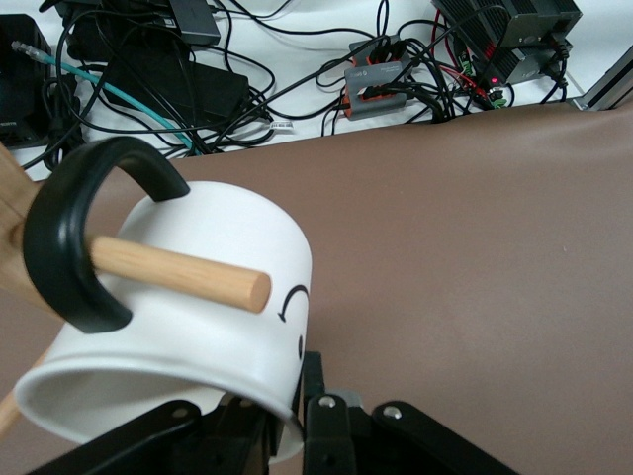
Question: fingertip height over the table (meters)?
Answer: 0.244 m

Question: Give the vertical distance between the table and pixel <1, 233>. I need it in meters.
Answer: 0.312 m

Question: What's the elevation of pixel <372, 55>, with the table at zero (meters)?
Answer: 0.032 m

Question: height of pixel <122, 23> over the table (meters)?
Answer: 0.044 m

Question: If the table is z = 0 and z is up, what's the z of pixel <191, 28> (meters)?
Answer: 0.030 m

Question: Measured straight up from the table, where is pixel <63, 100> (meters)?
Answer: 0.025 m

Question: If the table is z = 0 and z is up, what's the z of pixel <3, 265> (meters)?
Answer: 0.302 m

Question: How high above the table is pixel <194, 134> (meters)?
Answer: 0.017 m

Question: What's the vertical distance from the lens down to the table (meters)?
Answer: 0.419 m

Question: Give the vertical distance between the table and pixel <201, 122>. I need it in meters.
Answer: 0.019 m

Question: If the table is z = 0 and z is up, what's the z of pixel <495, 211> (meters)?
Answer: 0.000 m

